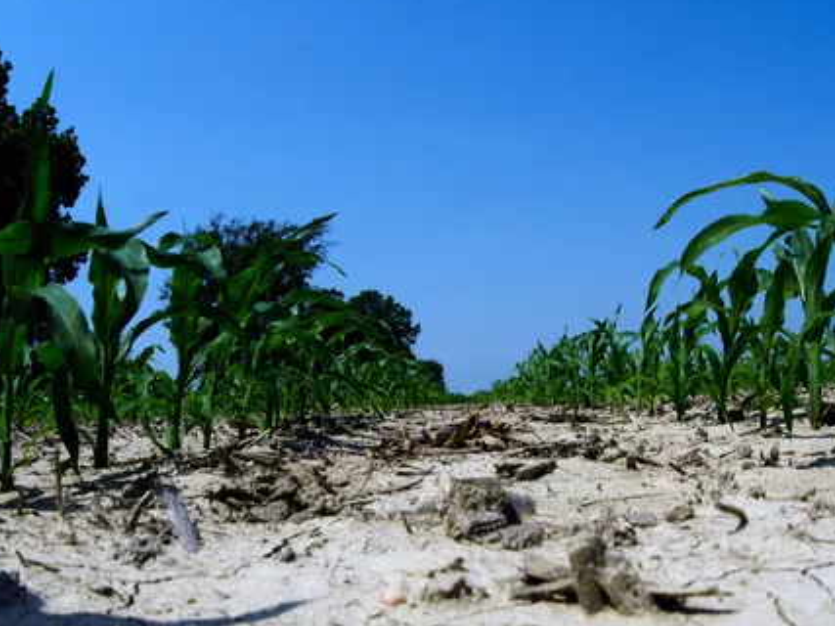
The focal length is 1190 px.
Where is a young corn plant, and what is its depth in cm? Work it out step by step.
Pixel: (22, 304)
Endpoints: (10, 488), (53, 77)
Span in the image = sqrt((53 - 10)**2 + (488 - 77)**2) = 413 px
Actual span ~ 26.6 cm
Distance = focal length * actual span / span in the image = 1190 * 26.6 / 413 = 76.6 cm
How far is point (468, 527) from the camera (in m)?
0.689
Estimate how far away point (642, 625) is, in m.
0.542
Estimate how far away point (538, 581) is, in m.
0.592
